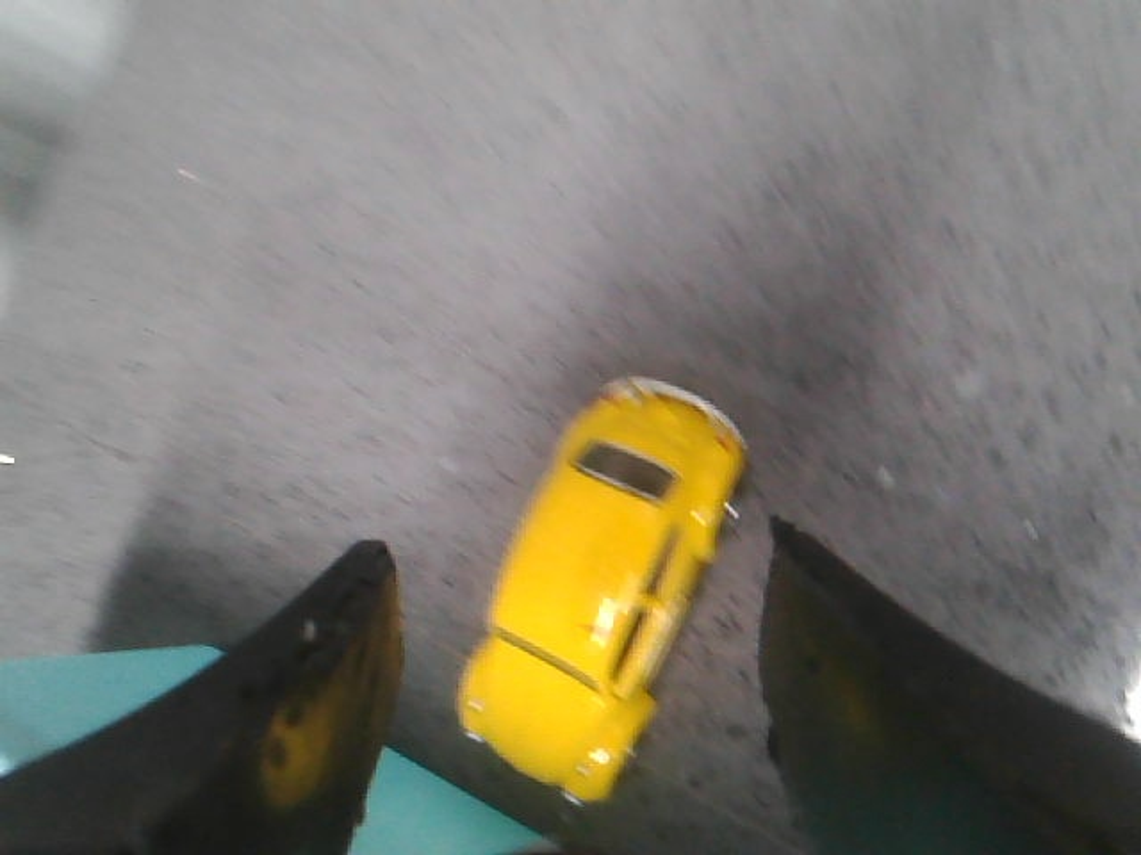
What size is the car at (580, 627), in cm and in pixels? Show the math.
True size ≈ 10.4 cm
Opposite edges: (521, 772), (680, 389)
Apparent size = √((680 − 521)² + (772 − 389)²) = 415 px
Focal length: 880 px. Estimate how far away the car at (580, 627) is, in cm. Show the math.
Distance = focal length × true size / apparent size = 880 × 10.4 / 415 = 22.1 cm
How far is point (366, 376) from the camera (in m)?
0.28
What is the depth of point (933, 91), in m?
0.22
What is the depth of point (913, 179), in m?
0.22
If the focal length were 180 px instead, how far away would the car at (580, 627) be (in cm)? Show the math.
Distance = focal length × true size / apparent size = 180 × 10.4 / 415 = 4.5 cm
